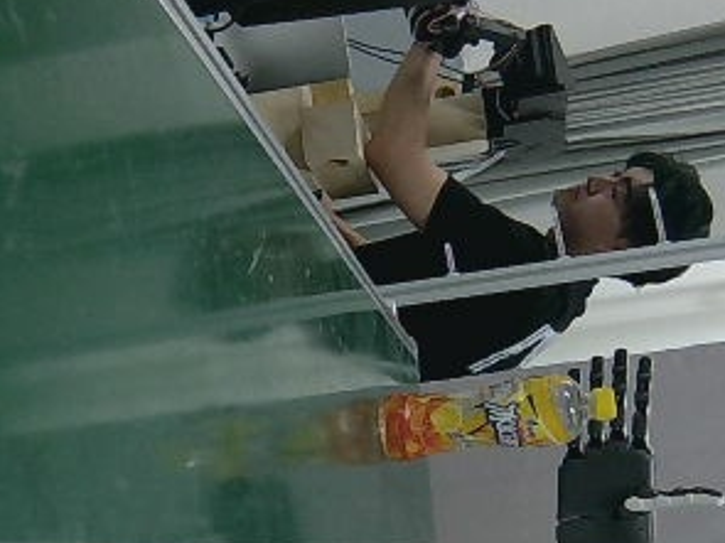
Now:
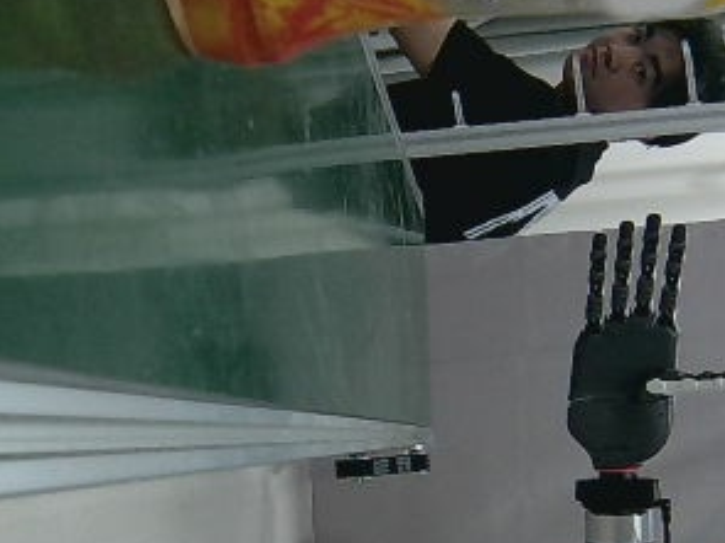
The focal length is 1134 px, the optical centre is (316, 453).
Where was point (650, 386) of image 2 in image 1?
[628, 504]
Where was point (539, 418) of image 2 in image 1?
[541, 537]
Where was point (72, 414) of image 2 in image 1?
out of view
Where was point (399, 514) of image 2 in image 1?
out of view
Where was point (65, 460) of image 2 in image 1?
out of view
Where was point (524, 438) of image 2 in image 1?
out of view
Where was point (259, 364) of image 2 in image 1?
[215, 518]
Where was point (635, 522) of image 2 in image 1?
out of view
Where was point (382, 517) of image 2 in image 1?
out of view
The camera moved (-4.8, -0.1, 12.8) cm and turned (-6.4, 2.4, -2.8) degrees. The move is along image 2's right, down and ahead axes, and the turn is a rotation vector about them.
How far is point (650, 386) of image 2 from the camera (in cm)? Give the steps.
In image 1: (628, 504)
Lens distortion: small
Without the rotation = (628, 504) rotated by (6.4, -2.4, 2.8) degrees = (578, 391)
Shift in x = 578 - 650 = -72 px
Pixels from centre = 578 - 316 = 262 px
Depth = (focal length * move right - pixels from centre * move ahead) / shift = (1134 * (-4.8) - 262 * 12.8) / (-72) = (-5443.2 - 3353.6) / (-72) = -8796.8 / (-72) = 122.2 cm
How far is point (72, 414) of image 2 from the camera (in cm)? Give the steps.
In image 1: out of view, so can't triangulate
Estimated depth ≈ 20.0 cm
